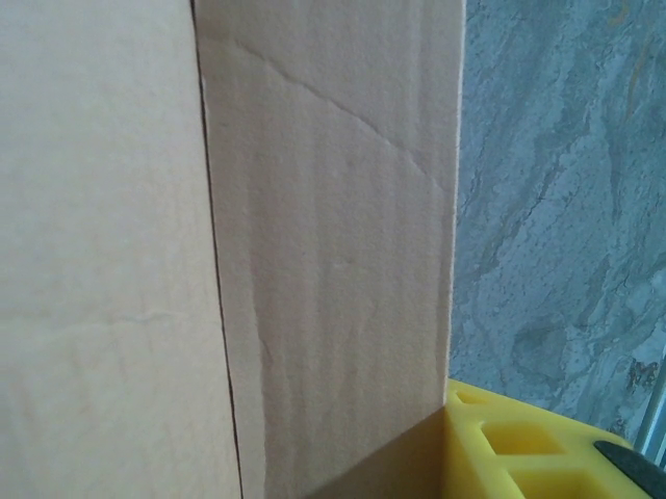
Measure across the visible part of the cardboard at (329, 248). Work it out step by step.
Real size ≈ 3.5 cm
Edge pixels: (218, 248), (452, 248)
Size in pixels = 452 - 218 = 234 px
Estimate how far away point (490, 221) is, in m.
0.18
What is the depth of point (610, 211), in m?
0.19
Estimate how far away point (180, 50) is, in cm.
4.7
